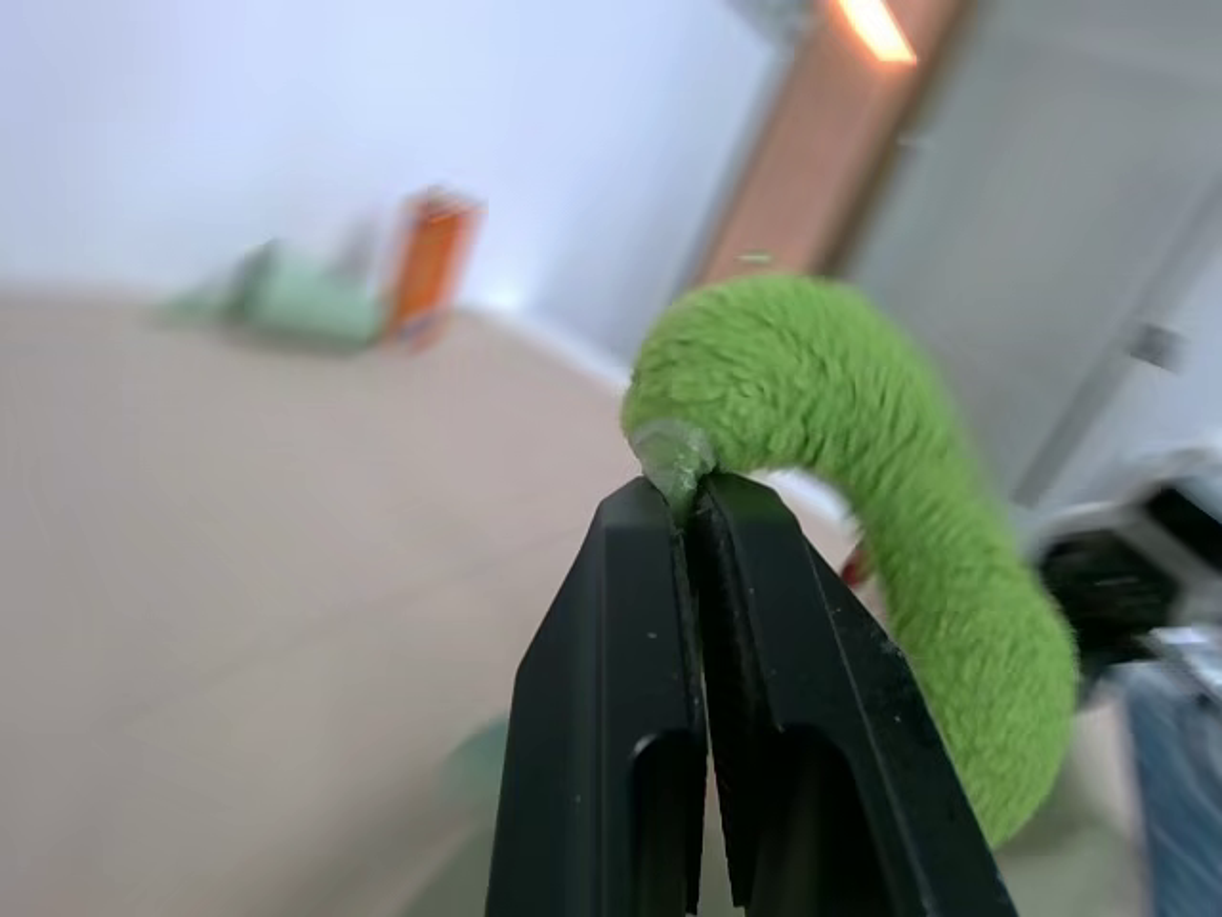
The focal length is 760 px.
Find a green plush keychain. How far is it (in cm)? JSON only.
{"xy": [760, 373], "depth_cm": 9.5}
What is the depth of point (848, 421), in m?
0.10
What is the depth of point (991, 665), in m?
0.10
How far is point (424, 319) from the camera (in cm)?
68.2
